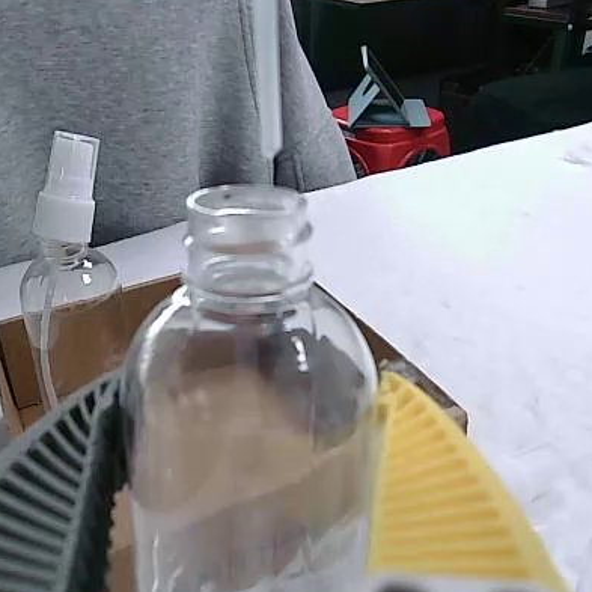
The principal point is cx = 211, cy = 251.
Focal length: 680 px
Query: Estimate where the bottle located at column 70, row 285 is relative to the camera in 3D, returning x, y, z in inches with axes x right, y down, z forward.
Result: (-2.4, 0.5, 11.3)
